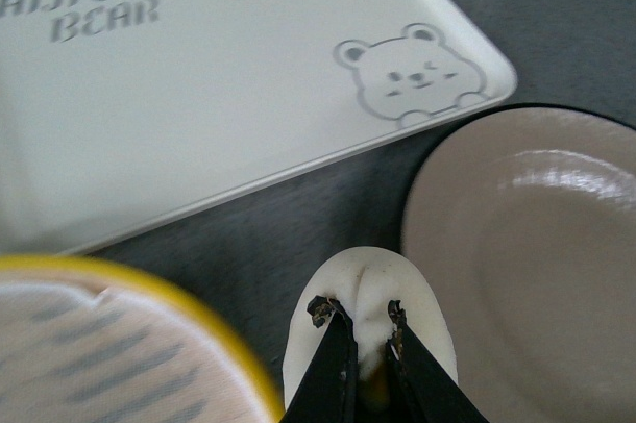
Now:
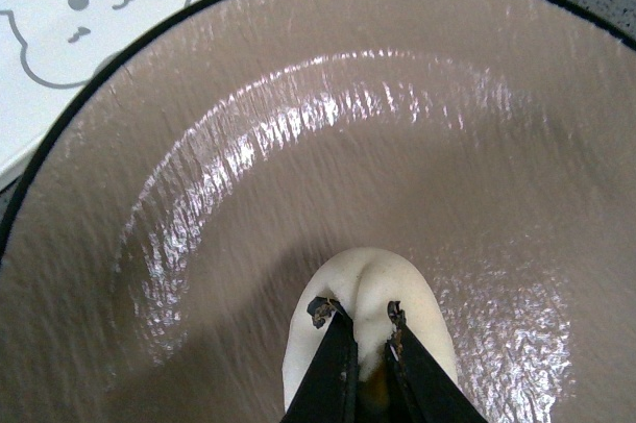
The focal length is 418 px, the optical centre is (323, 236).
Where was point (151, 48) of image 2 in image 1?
[493, 119]
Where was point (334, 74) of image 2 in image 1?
[566, 164]
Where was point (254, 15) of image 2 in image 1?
[540, 122]
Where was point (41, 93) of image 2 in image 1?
[367, 117]
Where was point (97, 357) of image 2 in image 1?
[439, 253]
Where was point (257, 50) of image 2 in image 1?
[535, 138]
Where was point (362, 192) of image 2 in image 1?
[569, 228]
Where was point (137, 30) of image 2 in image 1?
[427, 103]
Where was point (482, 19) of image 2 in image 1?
out of view
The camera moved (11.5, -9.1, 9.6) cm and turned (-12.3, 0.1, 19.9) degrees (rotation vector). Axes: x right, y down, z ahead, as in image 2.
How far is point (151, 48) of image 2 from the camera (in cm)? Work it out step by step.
In image 1: (493, 119)
Lens distortion: small
With the camera's turn undone = (493, 119) rotated by (12.3, -0.1, -19.9) degrees = (438, -43)
Parallax in x = 438 - 151 = 287 px
Pixels from centre = 438 - 323 = 115 px
Depth = (focal length · move right - pixels from centre · move ahead) / parallax = (418 · 11.5 - 115 · 9.6) / 287 = (4807 - 1104) / 287 = 3703 / 287 = 12.9 cm
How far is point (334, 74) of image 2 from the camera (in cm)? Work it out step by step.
In image 1: (566, 164)
Lens distortion: small
With the camera's turn undone = (566, 164) rotated by (12.3, -0.1, -19.9) degrees = (527, -20)
Parallax in x = 527 - 334 = 193 px
Pixels from centre = 527 - 323 = 204 px
Depth = (focal length · move right - pixels from centre · move ahead) / parallax = (418 · 11.5 - 204 · 9.6) / 193 = (4807 - 1958.4) / 193 = 2848.6 / 193 = 14.8 cm
